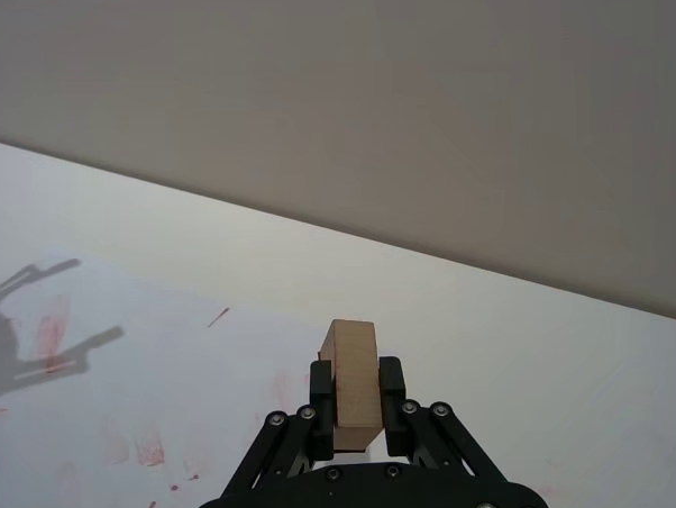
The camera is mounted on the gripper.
Q1. Which object lies further away from the lens, the stamp at <355, 382> or the point at <263, 109>? Answer in a sentence.
A1. In this photo, of the stamp at <355, 382> and the point at <263, 109>, the more distant one is the point at <263, 109>.

Q2. The point at <475, 154>: more than 6 inches from the lens or not?
A2. Yes.

Q3. I need the depth offset of the point at <486, 253> relative to the point at <403, 390>, please. Answer in a sentence.
A3. The difference in camera distance, the point at <486, 253> minus the point at <403, 390>, is 8.3 inches.

Q4. If I'm looking through this camera, how far away is the point at <366, 495>? Answer in a sentence.
A4. Along the camera's viewing axis, the point at <366, 495> is 4.1 inches out.

Q5. is the point at <665, 192> further away than 20 inches from cam
A5. No.

Q6. I want to know how far the stamp at <355, 382> is from the point at <263, 109>. Reply in plain English.
A6. Straight-line distance, the stamp at <355, 382> to the point at <263, 109>: 11.0 inches.

Q7. What distance is there between the point at <475, 154> and the point at <366, 495>? Answer in a sentence.
A7. Measured point to point, the point at <475, 154> and the point at <366, 495> are 10.7 inches apart.

